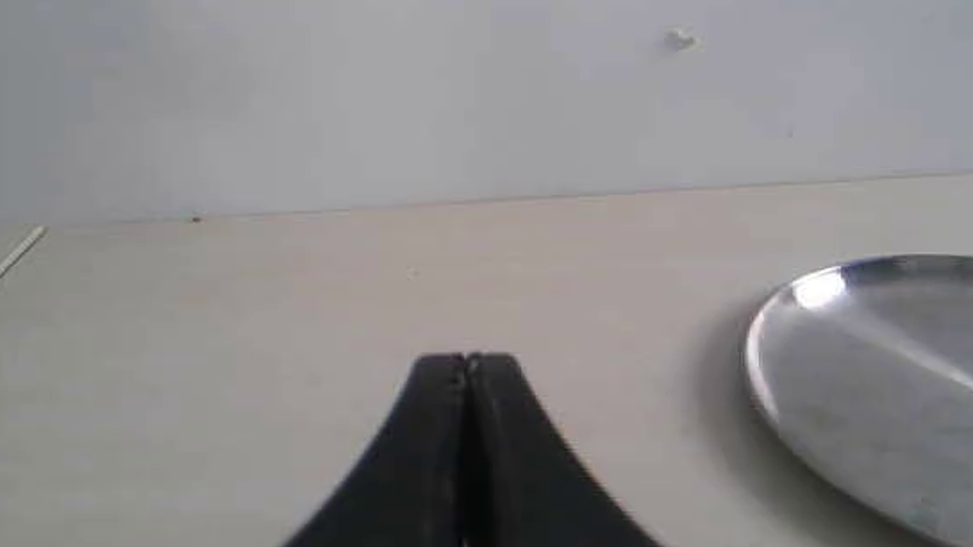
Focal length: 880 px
the plate at x=911, y=394 L/R	Right.
